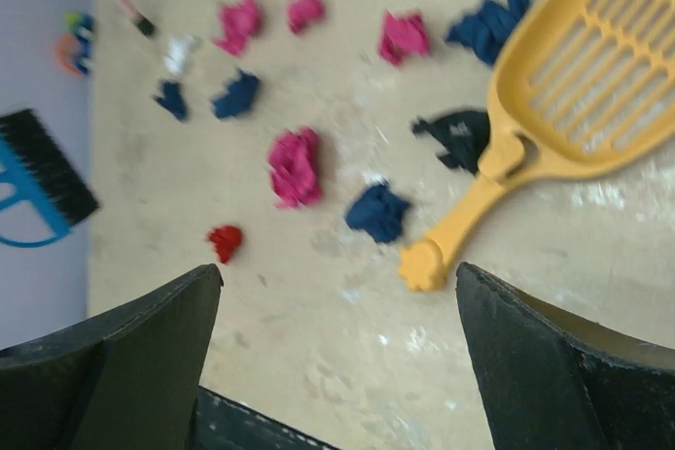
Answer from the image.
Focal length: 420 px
**Question:** hey which is nearer the gripper tips, the yellow slotted scoop at <621, 56> or the thin blue brush at <43, 177>?
**Answer:** the yellow slotted scoop

